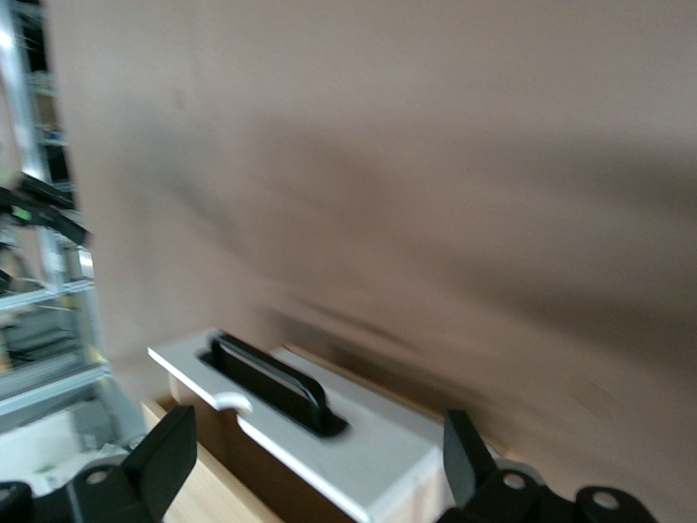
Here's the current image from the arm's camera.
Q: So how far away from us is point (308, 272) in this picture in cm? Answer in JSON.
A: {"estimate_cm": 55.1}
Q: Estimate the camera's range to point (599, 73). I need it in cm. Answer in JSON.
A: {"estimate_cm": 28.1}
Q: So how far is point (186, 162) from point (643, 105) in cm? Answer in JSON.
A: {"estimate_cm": 65.8}
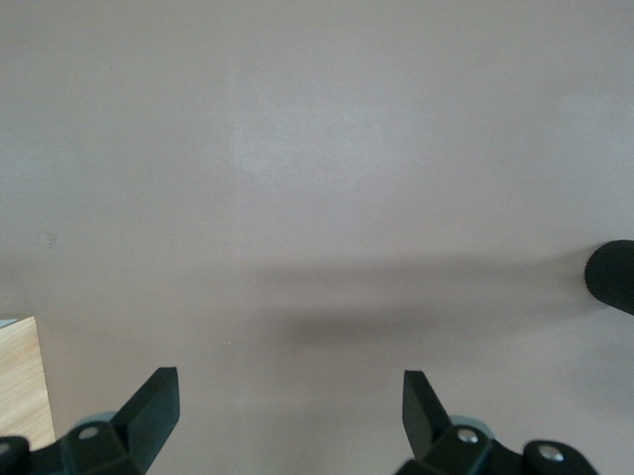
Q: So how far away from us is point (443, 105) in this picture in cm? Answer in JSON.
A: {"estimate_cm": 51.5}
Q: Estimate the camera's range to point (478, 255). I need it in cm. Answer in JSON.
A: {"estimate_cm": 54.0}
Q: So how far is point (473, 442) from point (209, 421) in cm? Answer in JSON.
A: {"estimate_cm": 57.1}
